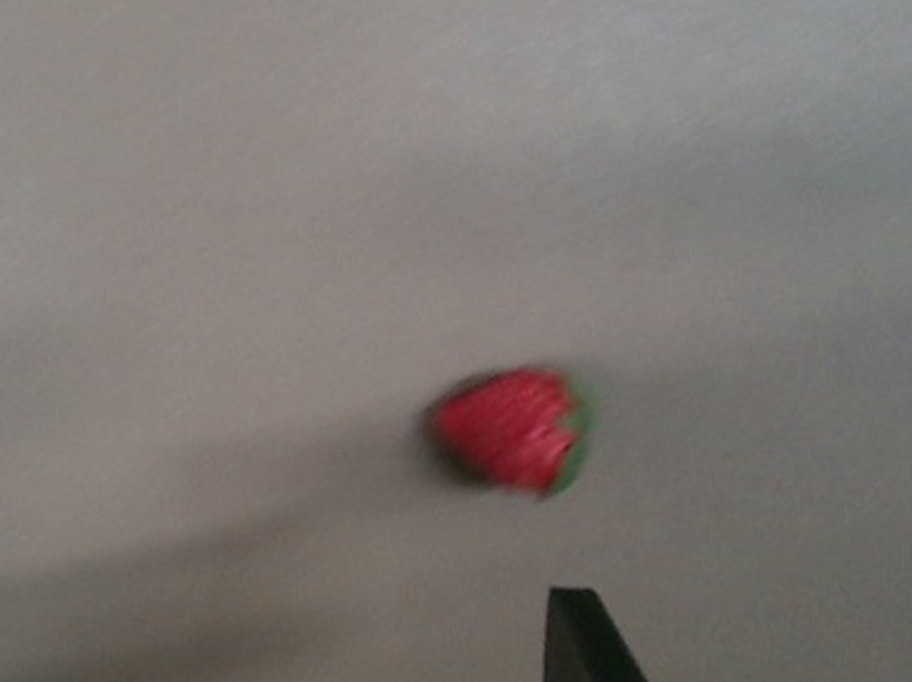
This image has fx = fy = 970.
**How should I move, left or right, to get my gripper in line with the red strawberry?**
right

**Find the distance between the red strawberry and the camera. [cm]**
~22.7 cm

